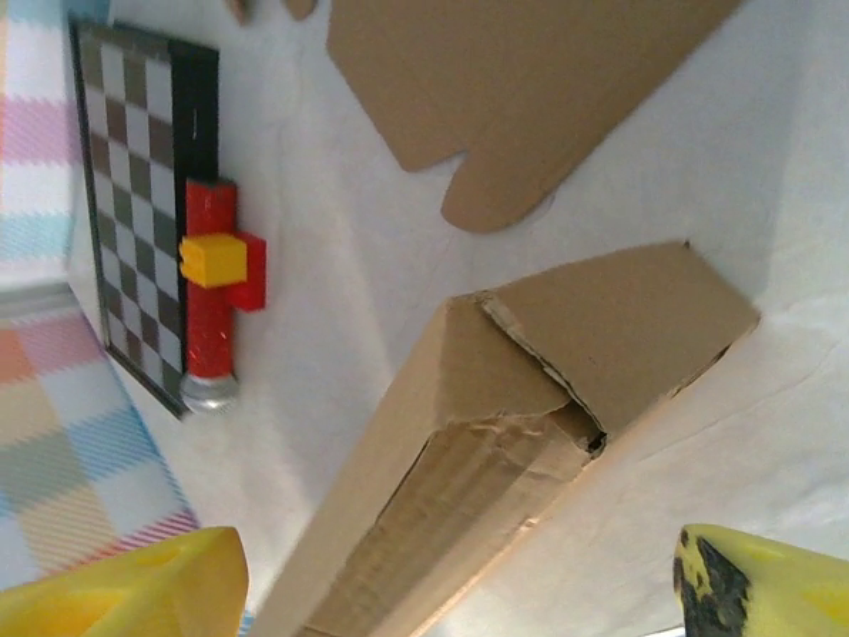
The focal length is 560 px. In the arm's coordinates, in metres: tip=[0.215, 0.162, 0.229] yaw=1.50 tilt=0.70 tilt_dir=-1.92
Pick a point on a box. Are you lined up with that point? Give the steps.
Box: pixel (527, 374)
Spot straight below the gripper: (628, 419)
Gap right in the image ≈ -0.021 m
Gap up in the image ≈ 0.014 m
Image right, in the arm's axes = (cos(yaw), sin(yaw)) = (cos(1.50), sin(1.50)) = (0.071, 0.997)
Image up, in the arm's axes = (-sin(yaw), cos(yaw)) = (-0.997, 0.071)
Move = gap right · image right + gap up · image up = -0.021 · (0.071, 0.997) + 0.014 · (-0.997, 0.071) = (-0.015, -0.020) m
Target = tip + move = (0.215, 0.162) + (-0.015, -0.020) = (0.200, 0.142) m
Distance to move = √((-0.015)² + (-0.020)²) = 0.025 m
Lined up (within 0.02 m)? 0.025 ≥ 0.02, so no
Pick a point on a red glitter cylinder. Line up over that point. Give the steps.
Red glitter cylinder: pixel (210, 203)
Spot straight below the gripper: (628, 419)
Gap right in the image ≈ -0.406 m
Gap up in the image ≈ 0.048 m
Image right, in the arm's axes = (cos(yaw), sin(yaw)) = (cos(1.50), sin(1.50)) = (0.071, 0.997)
Image up, in the arm's axes = (-sin(yaw), cos(yaw)) = (-0.997, 0.071)
Move = gap right · image right + gap up · image up = -0.406 · (0.071, 0.997) + 0.048 · (-0.997, 0.071) = (-0.077, -0.401) m
Target = tip + move = (0.215, 0.162) + (-0.077, -0.401) = (0.138, -0.239) m
Distance to move = √((-0.077)² + (-0.401)²) = 0.408 m
Lined up to begin with (within 0.02 m)? 0.408 ≥ 0.02, so no
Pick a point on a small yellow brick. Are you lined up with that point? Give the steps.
Small yellow brick: pixel (214, 257)
Spot straight below the gripper: (628, 419)
Gap right in the image ≈ -0.380 m
Gap up in the image ≈ 0.007 m
Image right, in the arm's axes = (cos(yaw), sin(yaw)) = (cos(1.50), sin(1.50)) = (0.071, 0.997)
Image up, in the arm's axes = (-sin(yaw), cos(yaw)) = (-0.997, 0.071)
Move = gap right · image right + gap up · image up = -0.380 · (0.071, 0.997) + 0.007 · (-0.997, 0.071) = (-0.034, -0.378) m
Target = tip + move = (0.215, 0.162) + (-0.034, -0.378) = (0.181, -0.216) m
Distance to move = √((-0.034)² + (-0.378)²) = 0.380 m
Lined up (within 0.02 m)? 0.380 ≥ 0.02, so no
